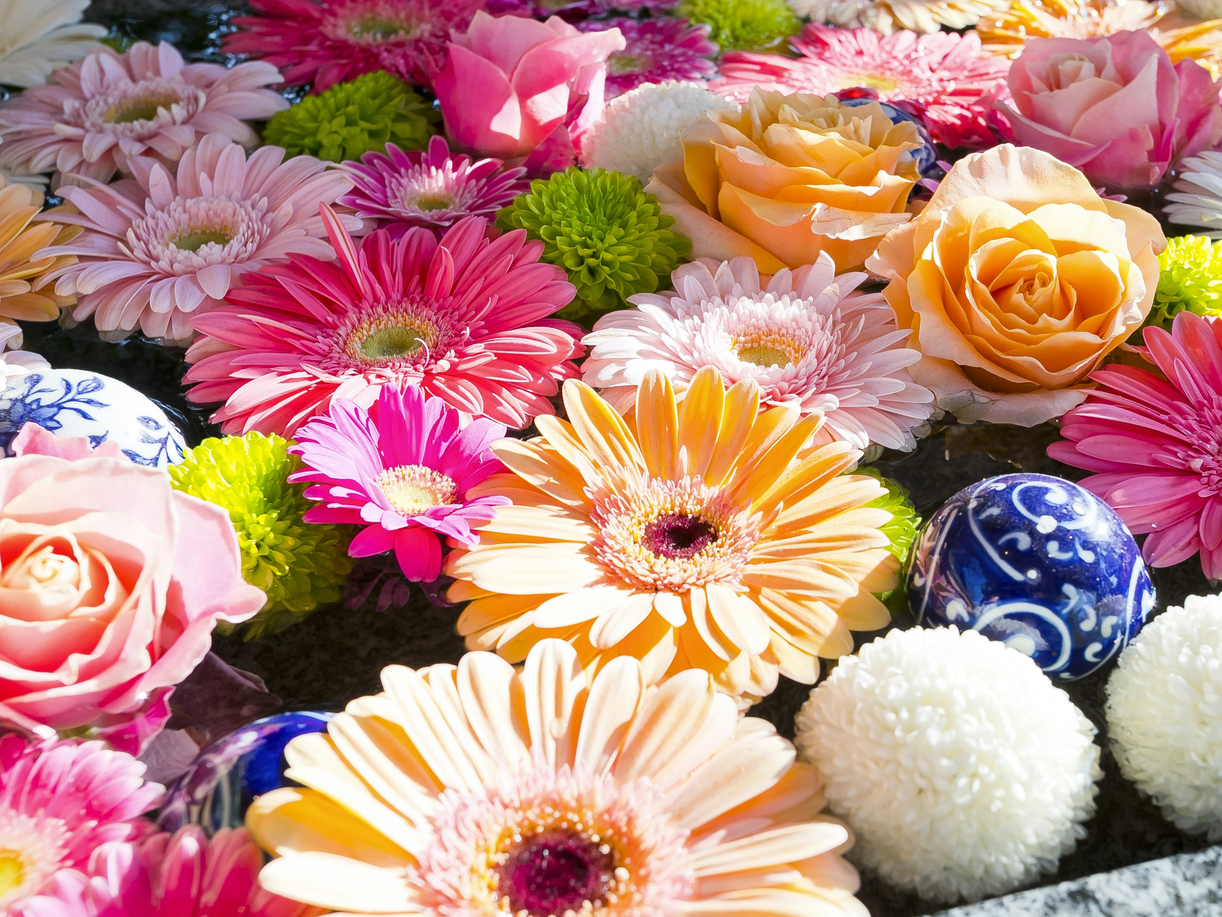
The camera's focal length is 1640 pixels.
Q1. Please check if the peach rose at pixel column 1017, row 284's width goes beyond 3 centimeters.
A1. yes

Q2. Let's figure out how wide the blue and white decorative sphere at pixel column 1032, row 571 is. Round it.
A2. roughly 5 centimeters

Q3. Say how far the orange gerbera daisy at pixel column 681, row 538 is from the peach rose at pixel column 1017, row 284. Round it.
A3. 11 centimeters

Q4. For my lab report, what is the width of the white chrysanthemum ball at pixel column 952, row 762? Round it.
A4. That'd be about 6 centimeters.

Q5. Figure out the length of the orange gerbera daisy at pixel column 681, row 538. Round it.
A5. Probably 10 centimeters.

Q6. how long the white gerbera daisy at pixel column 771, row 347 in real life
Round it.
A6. It comes to about 9 centimeters.

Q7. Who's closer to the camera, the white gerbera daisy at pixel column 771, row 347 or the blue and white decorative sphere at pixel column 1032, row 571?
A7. The blue and white decorative sphere is closer.

